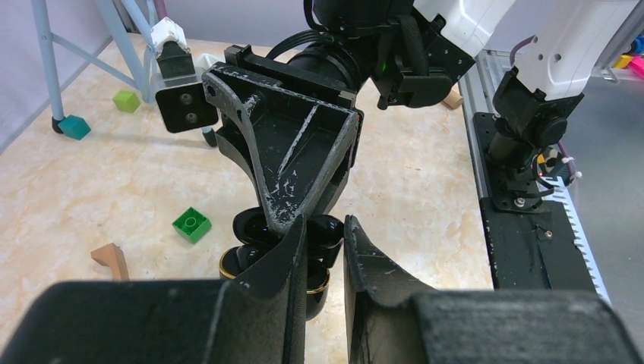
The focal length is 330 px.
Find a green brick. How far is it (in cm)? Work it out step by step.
Position in the image: (193, 225)
Endpoints: (182, 214), (203, 235)
Size in the image = sqrt((203 - 182)^2 + (235 - 214)^2) = 30 px
True size: about 3.8 cm
Distance from the camera = focal length * true size / size in the image = 330 * 3.8 / 30 = 41.8 cm
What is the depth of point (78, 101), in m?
0.557
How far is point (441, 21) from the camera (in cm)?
25.4
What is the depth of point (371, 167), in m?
0.494
